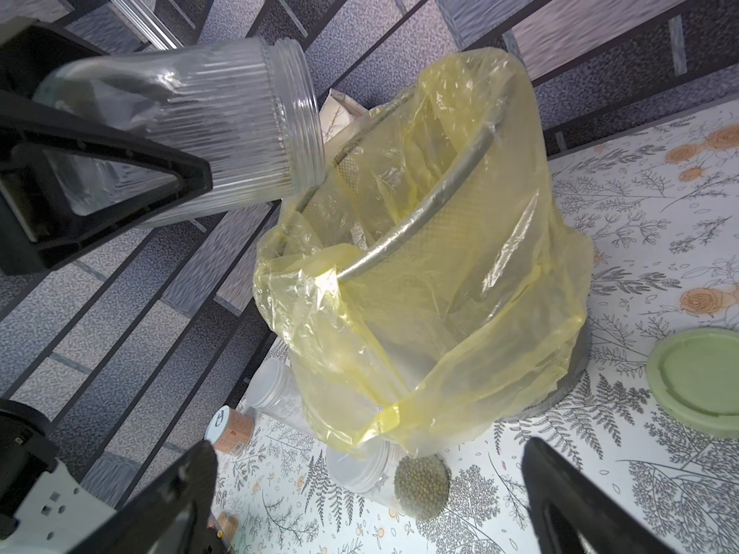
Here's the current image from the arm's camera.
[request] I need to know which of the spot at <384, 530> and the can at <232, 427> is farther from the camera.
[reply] can at <232, 427>
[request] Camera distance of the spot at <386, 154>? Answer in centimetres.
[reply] 31.8
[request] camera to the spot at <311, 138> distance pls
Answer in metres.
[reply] 0.163
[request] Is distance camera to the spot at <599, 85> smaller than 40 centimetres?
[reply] No.
